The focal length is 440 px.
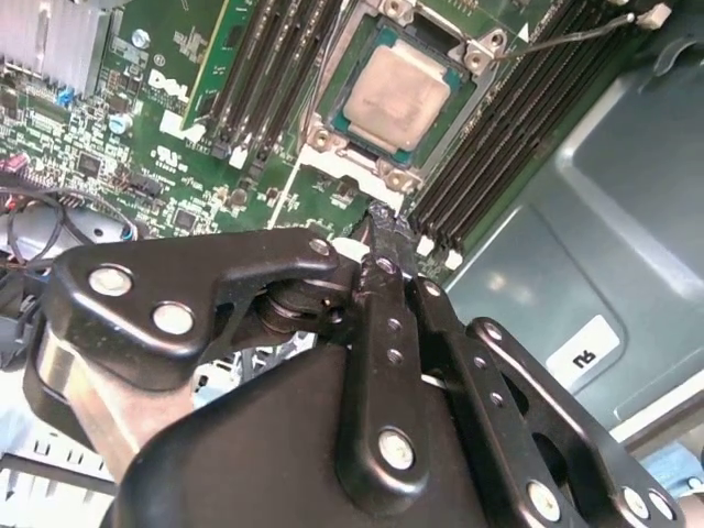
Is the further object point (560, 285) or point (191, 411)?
point (560, 285)

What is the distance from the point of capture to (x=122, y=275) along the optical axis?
2.80 inches

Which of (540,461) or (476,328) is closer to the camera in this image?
(540,461)

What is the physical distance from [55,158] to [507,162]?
25.0 centimetres

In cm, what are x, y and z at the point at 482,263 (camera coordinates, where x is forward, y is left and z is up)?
(26.0, -7.9, -0.1)

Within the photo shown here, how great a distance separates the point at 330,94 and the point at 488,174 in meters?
0.10

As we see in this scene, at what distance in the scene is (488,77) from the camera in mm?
214

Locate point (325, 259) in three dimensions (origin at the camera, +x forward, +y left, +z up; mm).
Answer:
(108, 6, 1)

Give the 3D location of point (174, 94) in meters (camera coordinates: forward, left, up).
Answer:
(0.221, 0.089, 0.086)

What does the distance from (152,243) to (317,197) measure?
0.18 m

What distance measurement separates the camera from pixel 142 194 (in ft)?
0.83

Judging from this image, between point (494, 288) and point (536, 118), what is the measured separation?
0.09 metres

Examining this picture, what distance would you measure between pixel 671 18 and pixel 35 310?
1.099ft

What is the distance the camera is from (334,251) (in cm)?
11.5

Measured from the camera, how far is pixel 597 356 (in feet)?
0.54

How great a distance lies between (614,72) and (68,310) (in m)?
0.25

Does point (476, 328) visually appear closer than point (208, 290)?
No

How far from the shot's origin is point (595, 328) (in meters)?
0.17

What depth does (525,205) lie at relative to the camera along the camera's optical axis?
0.24 m

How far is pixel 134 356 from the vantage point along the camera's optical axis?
6.4cm

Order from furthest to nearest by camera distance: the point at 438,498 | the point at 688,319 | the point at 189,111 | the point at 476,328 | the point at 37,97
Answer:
the point at 37,97, the point at 189,111, the point at 688,319, the point at 476,328, the point at 438,498

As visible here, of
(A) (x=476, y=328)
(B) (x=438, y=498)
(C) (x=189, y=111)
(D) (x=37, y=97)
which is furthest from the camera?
(D) (x=37, y=97)

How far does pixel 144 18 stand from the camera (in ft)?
0.66
